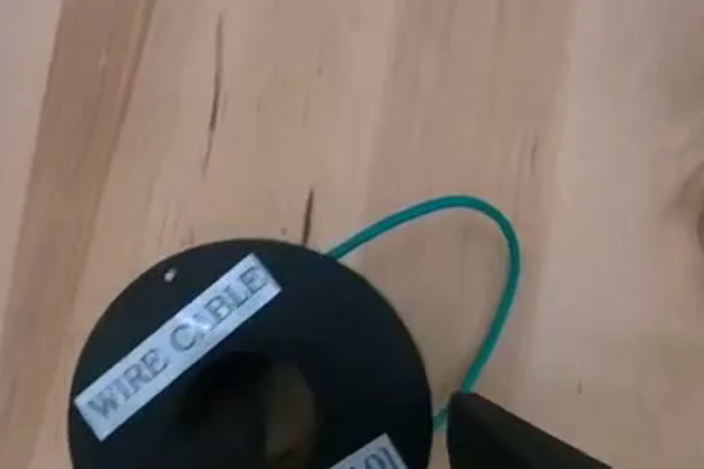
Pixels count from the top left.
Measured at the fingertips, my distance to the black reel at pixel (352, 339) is 16 millimeters.
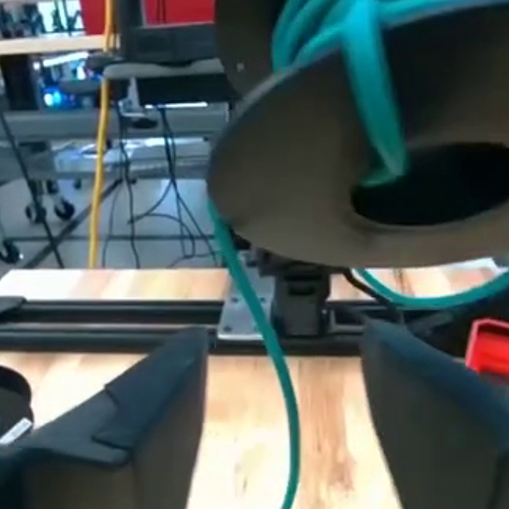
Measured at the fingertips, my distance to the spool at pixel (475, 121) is 64 millimeters.
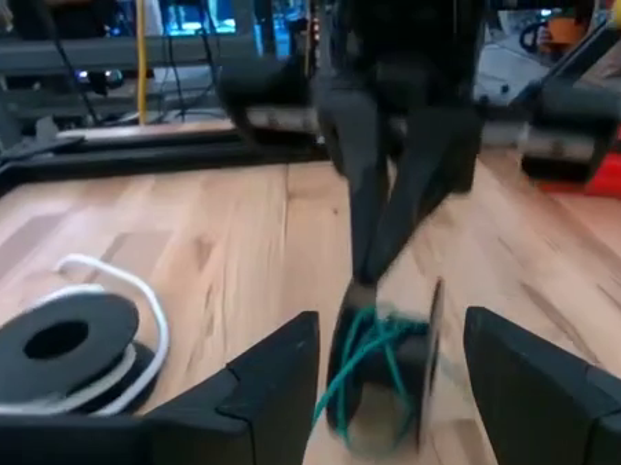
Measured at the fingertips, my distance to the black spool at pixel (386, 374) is 60 millimeters.
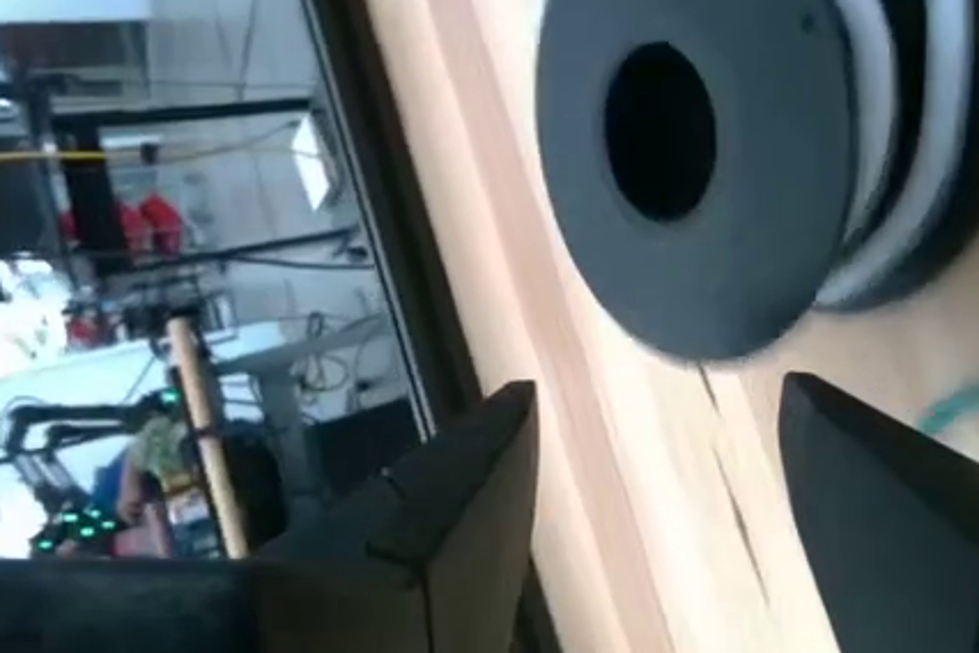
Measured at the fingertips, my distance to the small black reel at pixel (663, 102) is 46 millimeters.
